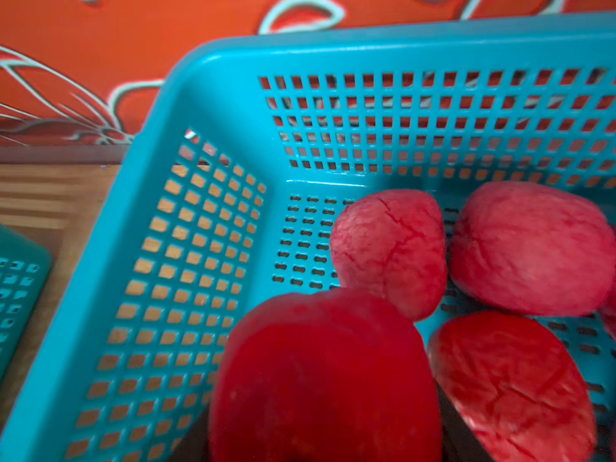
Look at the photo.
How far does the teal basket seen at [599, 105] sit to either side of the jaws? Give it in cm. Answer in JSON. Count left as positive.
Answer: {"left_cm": -13.8}
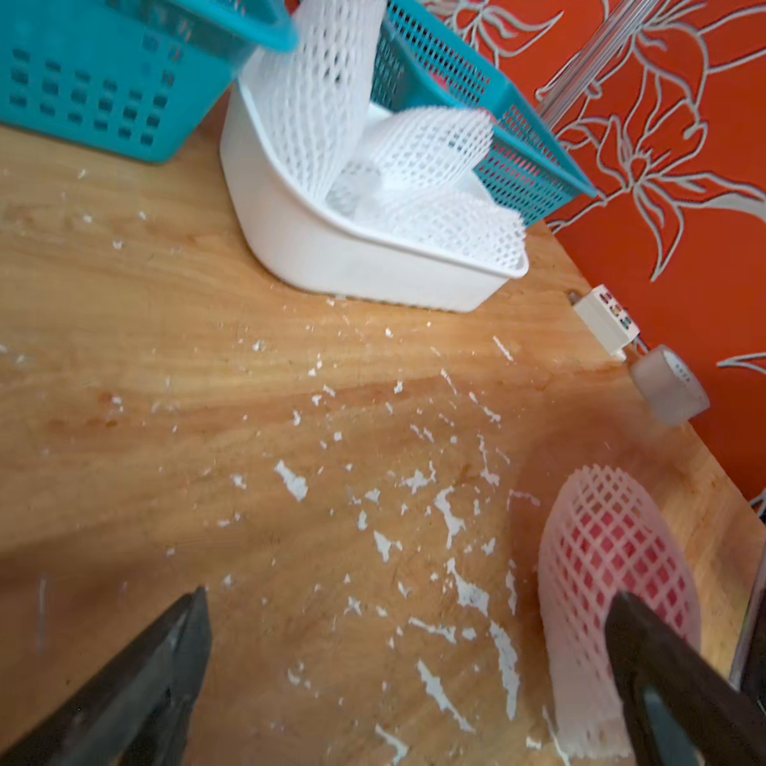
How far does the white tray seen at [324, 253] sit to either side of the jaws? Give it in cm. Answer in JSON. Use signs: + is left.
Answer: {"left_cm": 5.0}
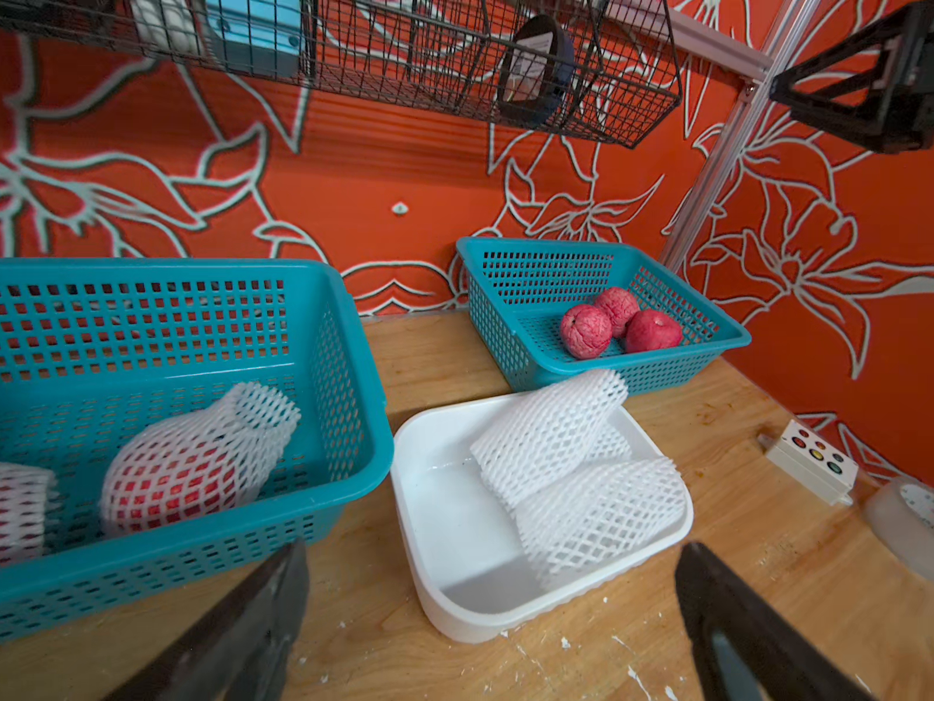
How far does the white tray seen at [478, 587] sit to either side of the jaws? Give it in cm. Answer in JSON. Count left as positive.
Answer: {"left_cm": 1.3}
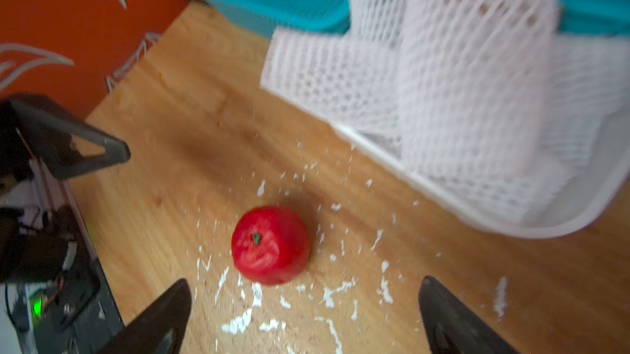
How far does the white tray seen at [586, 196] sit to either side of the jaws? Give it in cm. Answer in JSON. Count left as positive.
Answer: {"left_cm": -18.1}
